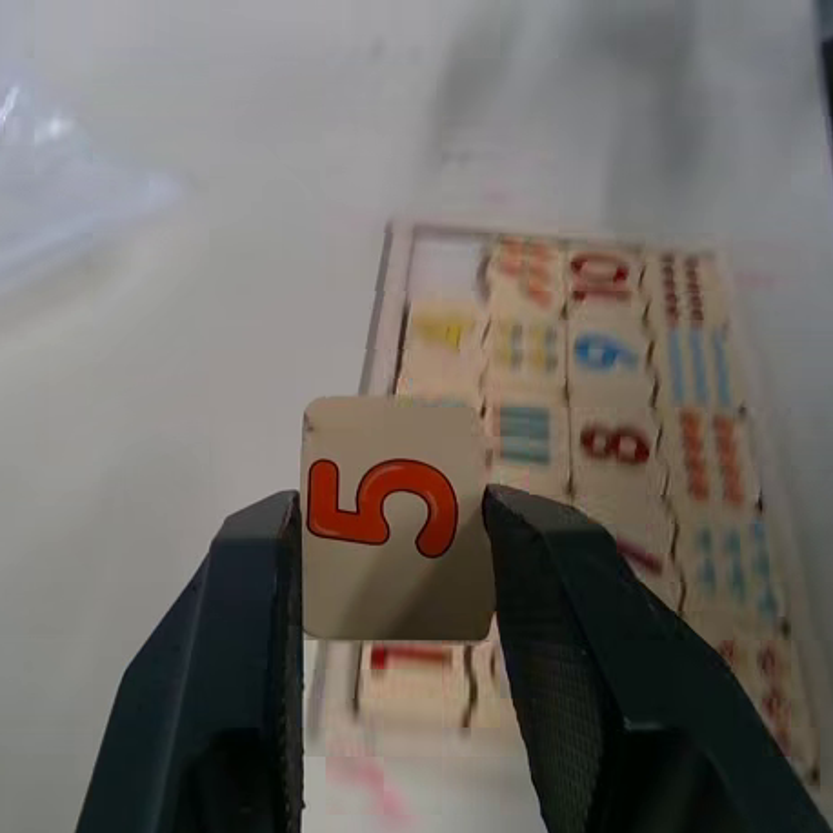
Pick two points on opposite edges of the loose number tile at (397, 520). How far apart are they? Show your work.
Physical span ~ 3.4 cm
Endpoints: (397, 397), (397, 641)
Span in the image = 641 - 397 = 244 px
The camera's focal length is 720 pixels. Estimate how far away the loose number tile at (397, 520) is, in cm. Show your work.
Distance from the camera = focal length * physical span / span in the image = 720 * 3.4 / 244 = 10.0 cm
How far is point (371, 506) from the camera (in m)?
0.099
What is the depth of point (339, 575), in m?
0.095
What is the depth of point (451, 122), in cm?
32.5
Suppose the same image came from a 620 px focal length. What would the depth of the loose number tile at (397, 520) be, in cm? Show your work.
Distance from the camera = focal length * physical span / span in the image = 620 * 3.4 / 244 = 8.6 cm
